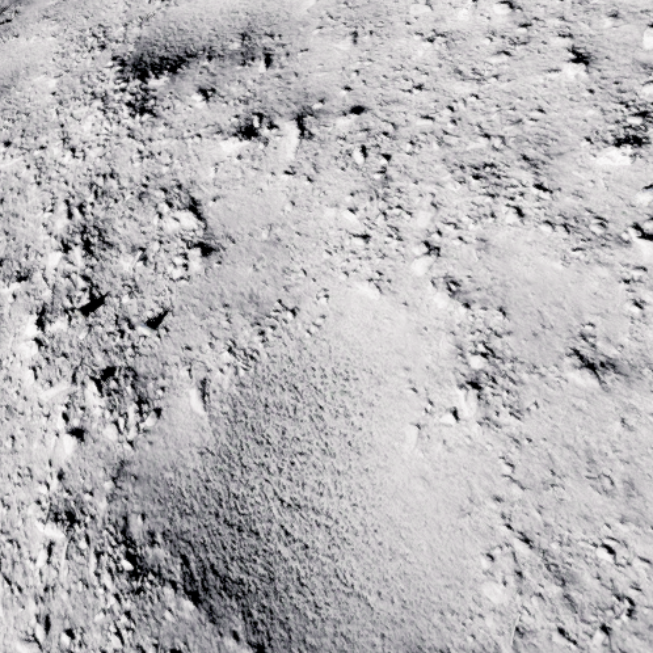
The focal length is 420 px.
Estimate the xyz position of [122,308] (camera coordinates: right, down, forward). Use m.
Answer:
(-0.73, -0.07, 1.59)

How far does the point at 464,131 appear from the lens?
4.21 feet

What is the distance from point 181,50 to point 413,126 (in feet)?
4.55

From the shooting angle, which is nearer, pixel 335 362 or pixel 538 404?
pixel 538 404

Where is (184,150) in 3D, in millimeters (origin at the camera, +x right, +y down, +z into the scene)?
(-580, -731, 1764)

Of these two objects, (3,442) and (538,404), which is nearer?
(538,404)

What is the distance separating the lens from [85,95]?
223cm

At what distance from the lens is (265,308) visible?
1.35 m

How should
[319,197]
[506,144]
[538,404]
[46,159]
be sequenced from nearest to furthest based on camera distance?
[538,404] → [506,144] → [319,197] → [46,159]

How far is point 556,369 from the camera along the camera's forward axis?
0.97m

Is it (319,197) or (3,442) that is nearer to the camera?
(319,197)

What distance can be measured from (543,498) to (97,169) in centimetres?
211

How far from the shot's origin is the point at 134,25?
2346 millimetres

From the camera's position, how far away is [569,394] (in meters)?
0.94

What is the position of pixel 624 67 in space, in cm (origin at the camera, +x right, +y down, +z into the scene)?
(88, -76, 115)

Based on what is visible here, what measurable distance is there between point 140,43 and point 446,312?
2.23 metres

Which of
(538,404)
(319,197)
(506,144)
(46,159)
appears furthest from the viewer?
(46,159)

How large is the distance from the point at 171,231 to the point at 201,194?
181mm

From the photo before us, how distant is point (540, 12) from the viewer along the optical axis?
132cm

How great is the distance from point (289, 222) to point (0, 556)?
1391mm

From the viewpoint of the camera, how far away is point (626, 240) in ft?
3.28

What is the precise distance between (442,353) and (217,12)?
209 centimetres

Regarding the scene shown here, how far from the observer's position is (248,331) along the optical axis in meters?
1.35
